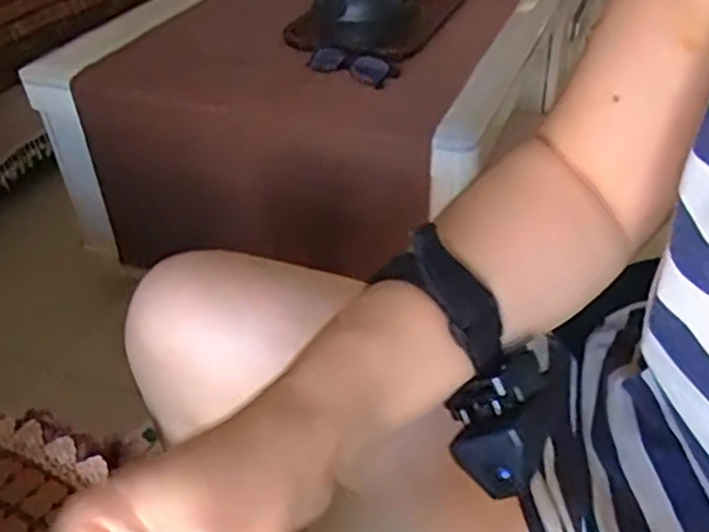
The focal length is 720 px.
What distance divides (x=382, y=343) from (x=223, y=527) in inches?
3.70

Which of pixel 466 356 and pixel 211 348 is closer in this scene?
pixel 466 356

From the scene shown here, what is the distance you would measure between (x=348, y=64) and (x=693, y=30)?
67.7cm

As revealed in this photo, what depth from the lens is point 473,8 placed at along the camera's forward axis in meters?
1.11

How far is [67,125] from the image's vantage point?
1.06m

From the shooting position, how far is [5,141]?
140.8cm

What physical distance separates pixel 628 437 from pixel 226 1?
1011 mm

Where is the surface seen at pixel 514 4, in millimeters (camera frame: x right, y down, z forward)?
(255, -417, 1140)

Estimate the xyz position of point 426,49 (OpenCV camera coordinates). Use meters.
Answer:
(0.099, -0.296, 0.981)

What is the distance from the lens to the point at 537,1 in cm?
111.5

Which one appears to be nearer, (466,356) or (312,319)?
(466,356)

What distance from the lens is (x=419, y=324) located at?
0.961 ft

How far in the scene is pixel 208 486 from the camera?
0.727ft

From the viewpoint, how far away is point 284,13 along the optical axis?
1.20 metres

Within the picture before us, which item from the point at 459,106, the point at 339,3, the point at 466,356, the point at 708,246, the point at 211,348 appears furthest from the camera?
the point at 339,3

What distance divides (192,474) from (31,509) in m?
0.29

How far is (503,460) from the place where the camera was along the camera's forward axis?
301mm

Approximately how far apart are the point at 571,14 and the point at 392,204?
2.549 feet

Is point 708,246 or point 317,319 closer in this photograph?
point 708,246

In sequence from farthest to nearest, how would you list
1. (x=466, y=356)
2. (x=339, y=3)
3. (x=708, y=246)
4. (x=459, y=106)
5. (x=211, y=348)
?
(x=339, y=3)
(x=459, y=106)
(x=211, y=348)
(x=466, y=356)
(x=708, y=246)

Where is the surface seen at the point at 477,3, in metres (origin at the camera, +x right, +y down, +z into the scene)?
(0.193, -0.412, 1.125)

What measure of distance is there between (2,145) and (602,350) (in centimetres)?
127.3

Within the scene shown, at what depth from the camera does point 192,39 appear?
3.657 ft
